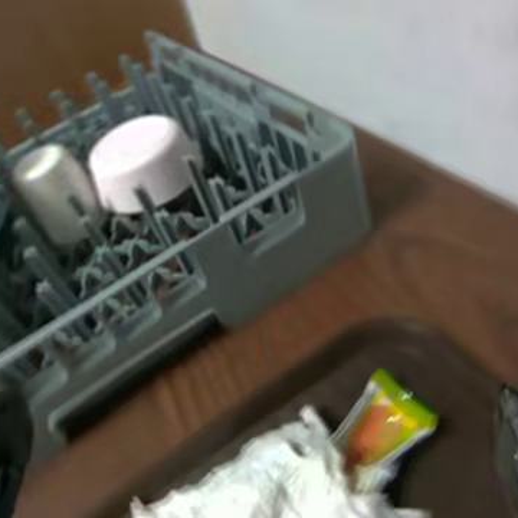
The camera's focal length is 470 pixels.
The breadth of the small white cup at column 138, row 156 is about 107 mm.
